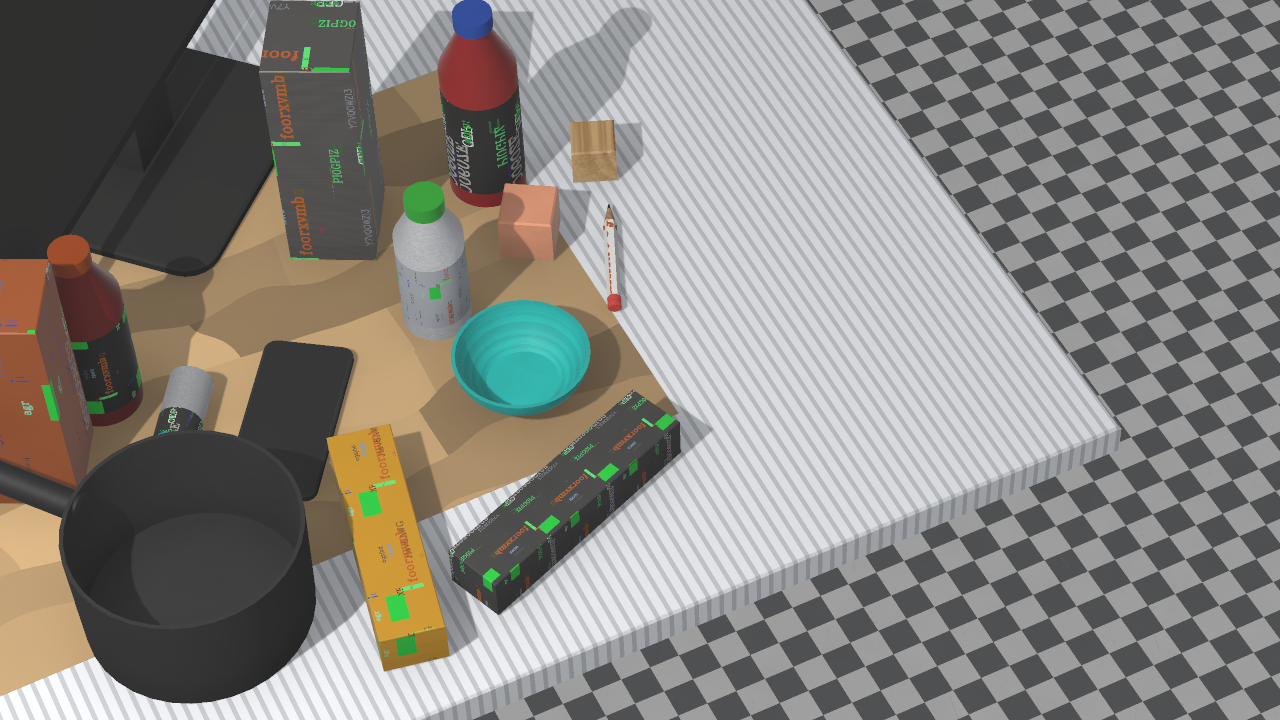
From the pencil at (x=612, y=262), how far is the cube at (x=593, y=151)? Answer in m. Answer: 0.10
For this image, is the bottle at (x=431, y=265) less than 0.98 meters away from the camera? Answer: no
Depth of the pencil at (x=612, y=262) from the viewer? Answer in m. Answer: 2.54
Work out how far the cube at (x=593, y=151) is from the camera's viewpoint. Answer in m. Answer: 2.58
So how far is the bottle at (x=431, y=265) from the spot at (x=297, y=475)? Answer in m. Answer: 0.18
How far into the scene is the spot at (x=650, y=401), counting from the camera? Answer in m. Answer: 2.47
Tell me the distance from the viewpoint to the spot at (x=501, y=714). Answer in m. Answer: 3.37
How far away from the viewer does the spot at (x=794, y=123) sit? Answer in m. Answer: 2.64
